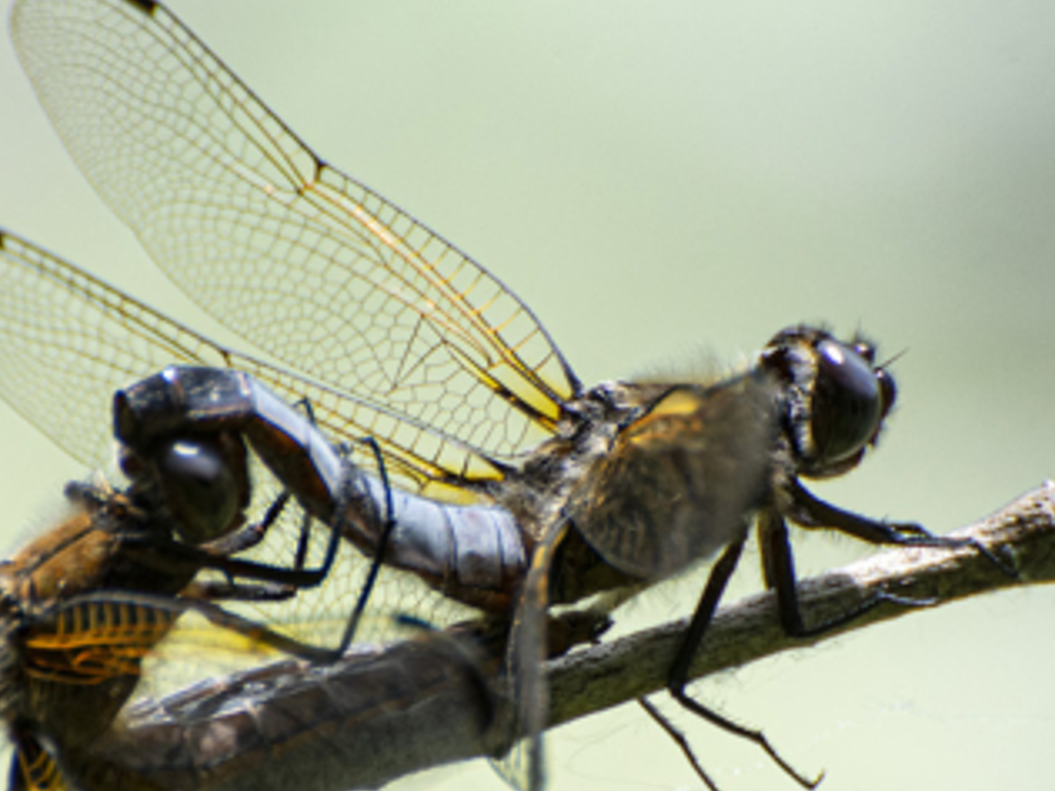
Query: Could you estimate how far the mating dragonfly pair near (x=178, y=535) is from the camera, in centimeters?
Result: around 8.4 cm
